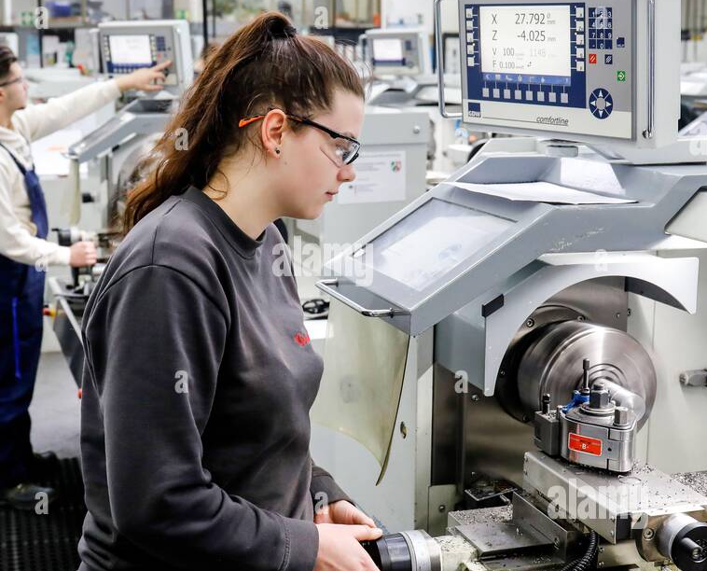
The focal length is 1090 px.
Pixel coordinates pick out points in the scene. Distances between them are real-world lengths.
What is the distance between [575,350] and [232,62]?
74 cm

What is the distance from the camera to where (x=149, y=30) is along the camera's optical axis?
468 centimetres

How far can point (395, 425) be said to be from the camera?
2.06 metres

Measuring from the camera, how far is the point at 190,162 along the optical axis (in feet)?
4.56

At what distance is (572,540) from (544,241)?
0.48 metres

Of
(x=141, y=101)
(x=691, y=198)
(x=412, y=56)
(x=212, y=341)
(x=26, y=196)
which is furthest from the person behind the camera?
(x=412, y=56)

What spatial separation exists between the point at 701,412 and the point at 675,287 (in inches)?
16.9

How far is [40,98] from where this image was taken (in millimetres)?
7490

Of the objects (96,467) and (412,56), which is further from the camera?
(412,56)

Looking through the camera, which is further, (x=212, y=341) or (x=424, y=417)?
(x=424, y=417)

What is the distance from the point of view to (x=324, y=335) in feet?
8.96

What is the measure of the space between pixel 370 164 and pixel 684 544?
2.60 m

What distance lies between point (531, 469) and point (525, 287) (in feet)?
0.99

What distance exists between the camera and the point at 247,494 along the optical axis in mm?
1361

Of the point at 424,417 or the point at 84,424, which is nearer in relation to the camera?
the point at 84,424

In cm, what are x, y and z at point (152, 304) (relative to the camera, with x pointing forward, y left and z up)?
(122, 23, -2)

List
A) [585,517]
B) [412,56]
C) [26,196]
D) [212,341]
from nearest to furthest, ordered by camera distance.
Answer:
[212,341]
[585,517]
[26,196]
[412,56]

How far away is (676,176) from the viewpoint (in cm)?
182

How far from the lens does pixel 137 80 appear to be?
420 centimetres

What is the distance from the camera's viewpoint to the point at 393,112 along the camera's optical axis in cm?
393

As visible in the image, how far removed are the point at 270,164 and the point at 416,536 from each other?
605 millimetres

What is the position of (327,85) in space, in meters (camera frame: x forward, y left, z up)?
(1.36, 0.03, 0.25)

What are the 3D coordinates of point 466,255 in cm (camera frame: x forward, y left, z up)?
(180, -19, 5)
